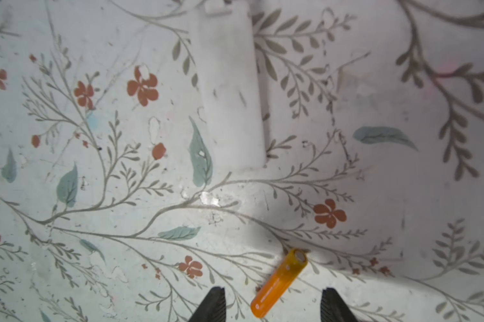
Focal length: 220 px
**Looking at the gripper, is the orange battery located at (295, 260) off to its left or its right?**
Right.

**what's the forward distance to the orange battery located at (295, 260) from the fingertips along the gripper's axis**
1.6 centimetres.

